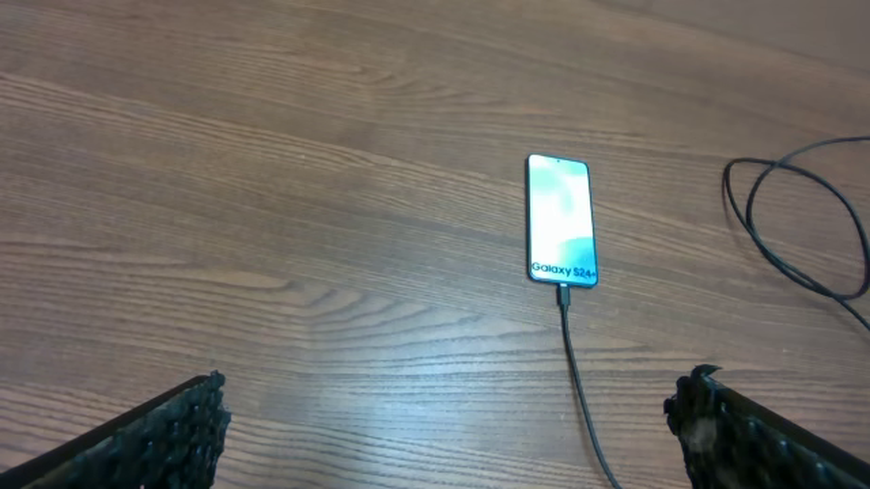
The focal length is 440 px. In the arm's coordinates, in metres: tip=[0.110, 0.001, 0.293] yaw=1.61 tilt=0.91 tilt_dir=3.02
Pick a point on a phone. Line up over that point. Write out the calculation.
Phone: pixel (563, 257)
Going straight down, the gripper lands at: (359, 438)
Gap right in the image: about 0.200 m
Gap up in the image: about 0.178 m
Image right, in the arm's axes = (cos(yaw), sin(yaw)) = (cos(1.61), sin(1.61)) = (-0.039, 0.999)
Image up, in the arm's axes = (-sin(yaw), cos(yaw)) = (-0.999, -0.039)
Move = gap right * image right + gap up * image up = 0.200 * (-0.039, 0.999) + 0.178 * (-0.999, -0.039) = (-0.186, 0.193) m
Target = tip + move = (0.110, 0.001) + (-0.186, 0.193) = (-0.076, 0.194) m
Length of the move = sqrt((-0.186)^2 + 0.193^2) = 0.268 m
Lined up already (within 0.02 m)? 0.268 >= 0.02, so no
